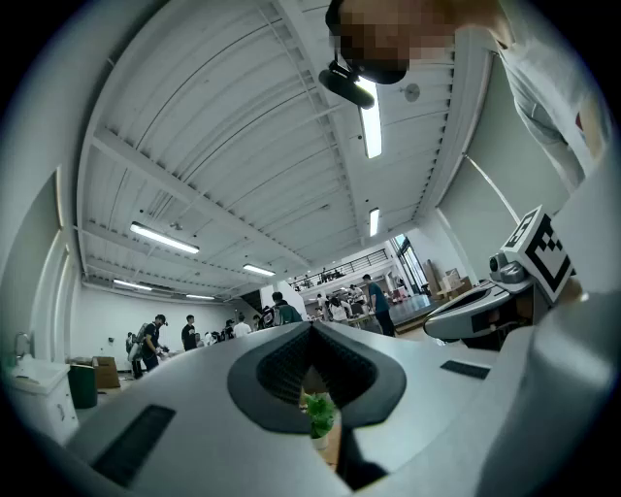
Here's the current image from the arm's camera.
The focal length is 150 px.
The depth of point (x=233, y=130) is 1.14 meters.
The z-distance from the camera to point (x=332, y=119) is 1.21 meters.
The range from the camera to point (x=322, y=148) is 1.59 meters.
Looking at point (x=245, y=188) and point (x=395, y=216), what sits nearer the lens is point (x=245, y=188).
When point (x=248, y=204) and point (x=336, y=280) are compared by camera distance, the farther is point (x=336, y=280).
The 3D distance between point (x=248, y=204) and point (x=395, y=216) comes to 3.67 meters.
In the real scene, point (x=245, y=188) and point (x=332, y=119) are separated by 1.39 meters, point to point.
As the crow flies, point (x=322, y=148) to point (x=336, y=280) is 5.08 meters.
